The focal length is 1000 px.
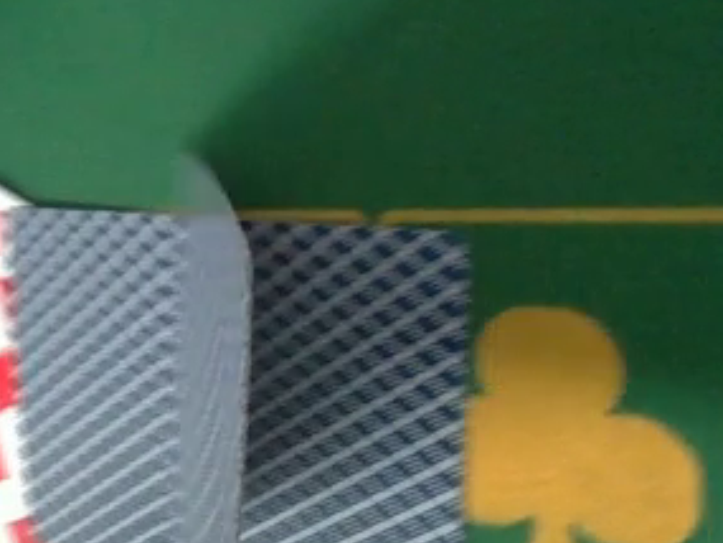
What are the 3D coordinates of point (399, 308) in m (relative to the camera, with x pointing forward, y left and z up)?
(0.126, -0.004, -0.005)

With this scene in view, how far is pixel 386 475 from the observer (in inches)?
5.13

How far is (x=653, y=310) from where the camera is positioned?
0.110 metres

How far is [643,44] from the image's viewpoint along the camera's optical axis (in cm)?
10.6

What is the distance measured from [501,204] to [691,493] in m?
0.037

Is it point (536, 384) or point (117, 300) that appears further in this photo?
point (117, 300)

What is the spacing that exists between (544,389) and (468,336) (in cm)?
1.1

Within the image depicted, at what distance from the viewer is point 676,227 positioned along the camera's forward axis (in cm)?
10.7

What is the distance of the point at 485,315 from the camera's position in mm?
120

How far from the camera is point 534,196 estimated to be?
11.5cm

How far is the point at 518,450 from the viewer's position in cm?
12.1

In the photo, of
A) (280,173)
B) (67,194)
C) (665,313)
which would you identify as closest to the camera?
(665,313)

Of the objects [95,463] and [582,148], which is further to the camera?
[95,463]

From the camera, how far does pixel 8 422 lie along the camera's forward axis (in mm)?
173

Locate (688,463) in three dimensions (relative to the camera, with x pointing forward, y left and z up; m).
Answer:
(0.110, -0.034, -0.020)

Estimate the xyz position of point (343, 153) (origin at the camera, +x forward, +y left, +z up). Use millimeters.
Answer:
(127, 3, 15)

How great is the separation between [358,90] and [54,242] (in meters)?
0.063

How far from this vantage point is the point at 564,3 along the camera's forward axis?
0.110 metres

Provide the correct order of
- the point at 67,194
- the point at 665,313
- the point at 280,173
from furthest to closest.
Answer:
the point at 67,194 > the point at 280,173 > the point at 665,313

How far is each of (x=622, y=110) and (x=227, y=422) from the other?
61 mm

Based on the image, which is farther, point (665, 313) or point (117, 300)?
point (117, 300)
